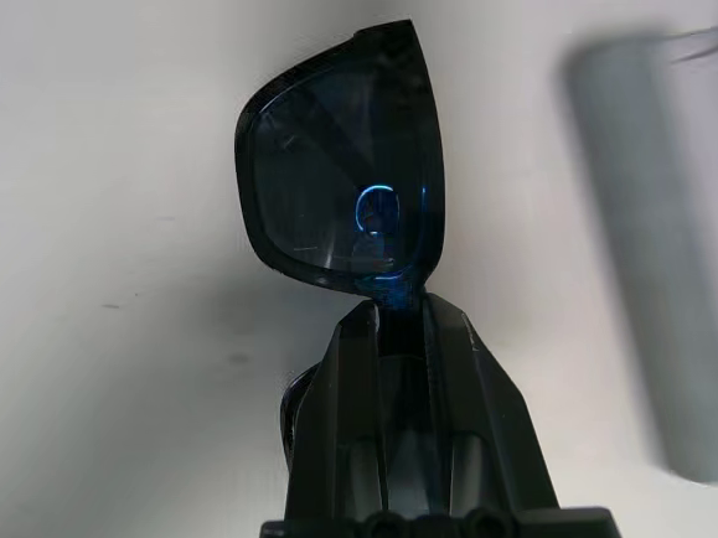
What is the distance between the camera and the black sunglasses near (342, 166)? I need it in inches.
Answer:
About 4.8 in
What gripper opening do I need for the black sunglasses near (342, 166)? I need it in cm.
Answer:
About 5.3 cm
